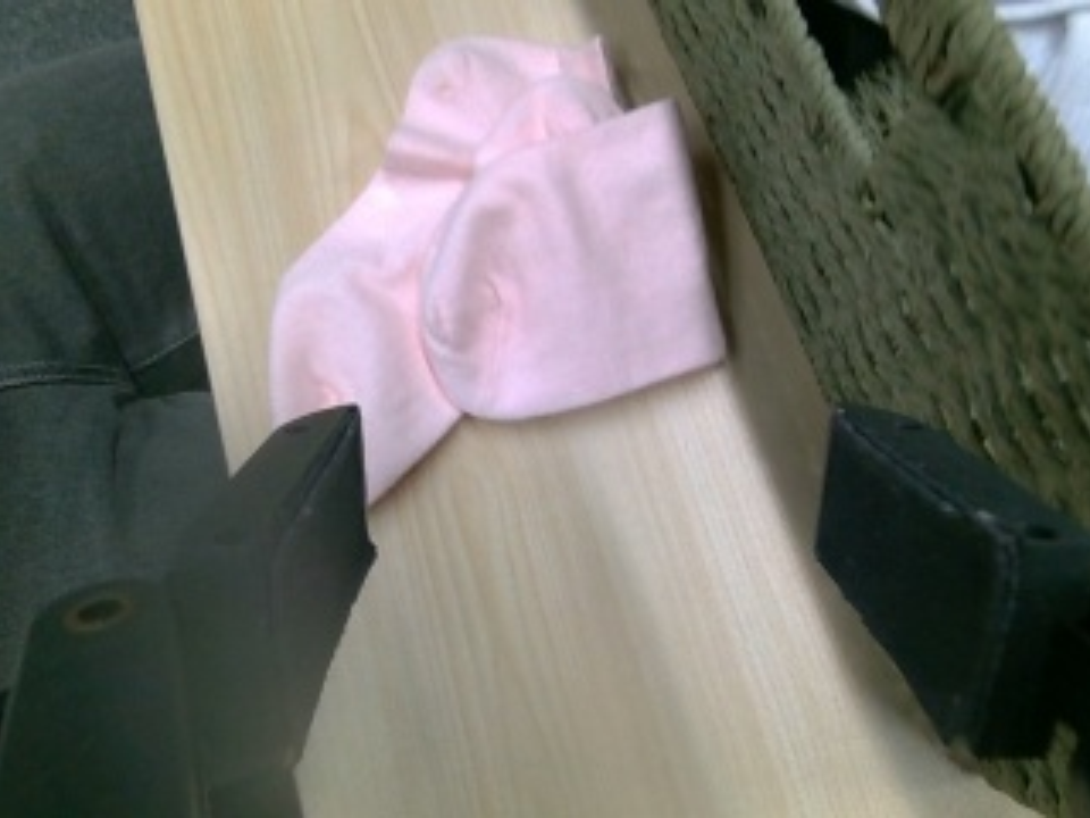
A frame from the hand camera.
Tell me the width of the pink sock near x=570, y=315 in the real world.
Answer:
Approx. 8.5 centimeters.
I want to know how far the pink sock near x=570, y=315 is from the camera.
Answer:
Approx. 22.0 centimeters.
